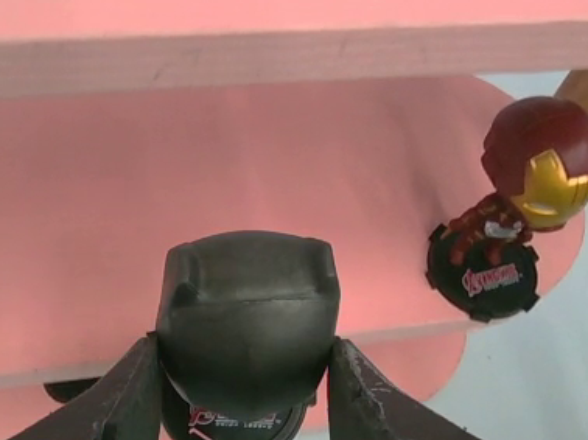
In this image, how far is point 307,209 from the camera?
1.030ft

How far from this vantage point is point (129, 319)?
26.3 centimetres

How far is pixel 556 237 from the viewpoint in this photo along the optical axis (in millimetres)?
327

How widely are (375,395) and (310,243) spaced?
4.5cm

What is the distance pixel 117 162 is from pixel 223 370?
0.682ft

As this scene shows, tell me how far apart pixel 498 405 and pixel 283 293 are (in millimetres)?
406

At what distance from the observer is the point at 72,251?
27.8 centimetres

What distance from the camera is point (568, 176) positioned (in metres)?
0.232

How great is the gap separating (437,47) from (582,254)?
19.68 inches

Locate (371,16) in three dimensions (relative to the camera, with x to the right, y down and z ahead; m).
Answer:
(0.016, -0.043, 0.137)

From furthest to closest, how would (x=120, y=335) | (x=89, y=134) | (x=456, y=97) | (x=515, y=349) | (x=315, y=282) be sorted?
(x=515, y=349) → (x=456, y=97) → (x=89, y=134) → (x=120, y=335) → (x=315, y=282)

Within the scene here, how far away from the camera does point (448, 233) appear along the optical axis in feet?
0.975

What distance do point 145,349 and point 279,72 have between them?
0.223ft

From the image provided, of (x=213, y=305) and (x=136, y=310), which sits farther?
(x=136, y=310)

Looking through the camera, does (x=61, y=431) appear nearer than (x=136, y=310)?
Yes

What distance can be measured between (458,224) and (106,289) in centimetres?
16.4

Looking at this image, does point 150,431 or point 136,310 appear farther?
point 136,310

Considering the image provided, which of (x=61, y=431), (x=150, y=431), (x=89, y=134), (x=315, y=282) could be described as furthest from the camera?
(x=89, y=134)

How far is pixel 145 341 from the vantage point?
13.5cm

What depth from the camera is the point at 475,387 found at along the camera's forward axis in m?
0.482

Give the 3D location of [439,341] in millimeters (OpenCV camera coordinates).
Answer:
(111, 94, 468)

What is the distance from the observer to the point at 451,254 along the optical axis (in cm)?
30.2

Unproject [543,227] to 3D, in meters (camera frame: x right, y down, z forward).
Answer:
(0.101, 0.004, 0.254)
